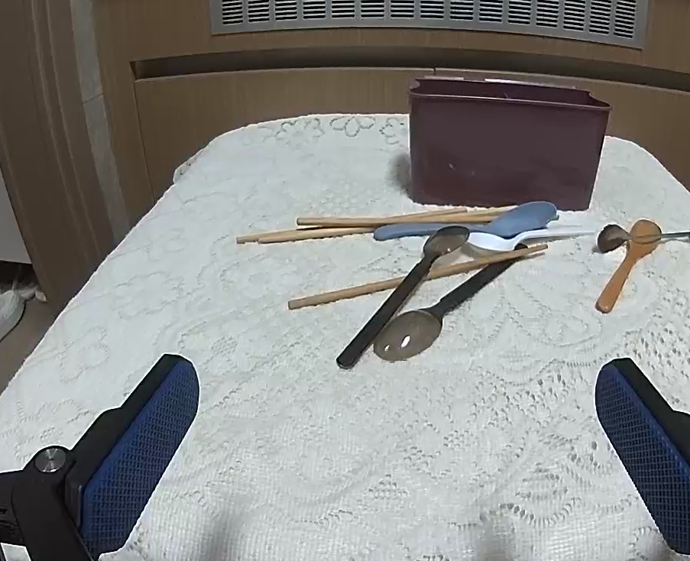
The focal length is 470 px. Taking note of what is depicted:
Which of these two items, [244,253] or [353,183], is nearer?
[244,253]

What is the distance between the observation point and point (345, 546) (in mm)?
187

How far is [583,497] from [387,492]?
3.72 inches

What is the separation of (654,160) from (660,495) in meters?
0.597

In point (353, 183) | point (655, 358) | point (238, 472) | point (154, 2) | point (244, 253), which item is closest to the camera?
point (238, 472)

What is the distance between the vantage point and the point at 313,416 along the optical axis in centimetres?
24.9

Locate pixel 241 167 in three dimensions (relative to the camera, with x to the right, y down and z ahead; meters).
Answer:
(-0.122, -0.128, 0.527)

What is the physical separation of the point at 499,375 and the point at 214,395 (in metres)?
0.165

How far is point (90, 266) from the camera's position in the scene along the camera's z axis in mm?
671

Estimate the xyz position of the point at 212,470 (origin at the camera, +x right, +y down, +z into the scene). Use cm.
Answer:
(-6.9, 9.8, 22.1)

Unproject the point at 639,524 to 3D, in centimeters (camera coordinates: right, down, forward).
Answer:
(13.3, 12.2, 16.9)

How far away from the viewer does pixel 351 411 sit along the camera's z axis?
251 mm

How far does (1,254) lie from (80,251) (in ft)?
2.491

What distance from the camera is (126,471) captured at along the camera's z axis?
0.264ft

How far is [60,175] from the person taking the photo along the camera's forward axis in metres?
0.578

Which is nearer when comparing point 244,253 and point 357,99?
point 244,253

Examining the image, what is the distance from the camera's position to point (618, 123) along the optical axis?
0.556m

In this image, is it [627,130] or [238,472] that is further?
[627,130]

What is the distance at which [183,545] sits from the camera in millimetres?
186

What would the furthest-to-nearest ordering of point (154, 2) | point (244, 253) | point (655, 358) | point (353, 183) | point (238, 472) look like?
point (154, 2), point (353, 183), point (244, 253), point (655, 358), point (238, 472)

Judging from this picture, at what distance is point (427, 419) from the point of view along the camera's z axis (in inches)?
9.53

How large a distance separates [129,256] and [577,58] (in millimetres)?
585

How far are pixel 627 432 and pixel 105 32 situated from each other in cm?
76.8
